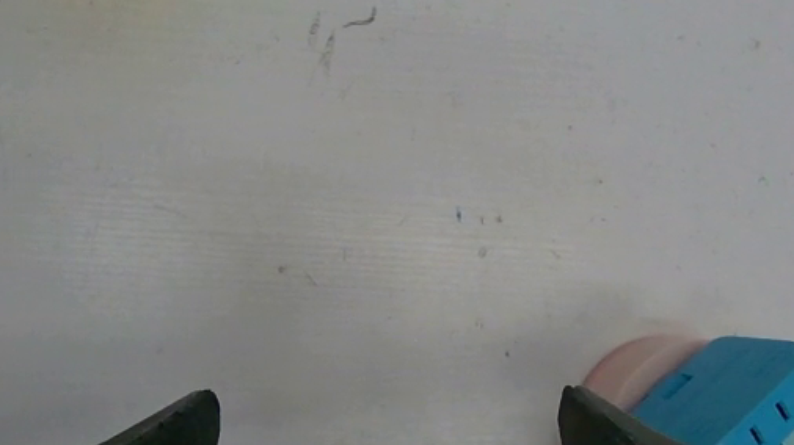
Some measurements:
Q1. Moving the pink round socket at pixel (639, 362) the greatest distance sideways to touch a side border, which border, left or right, would it touch? Return JSON.
A1. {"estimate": "left"}

Q2. If the arm jogs its gripper a bit to the left in the camera image, does that move it away from or toward the pink round socket at pixel (639, 362)? Return JSON.
A2. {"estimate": "away from"}

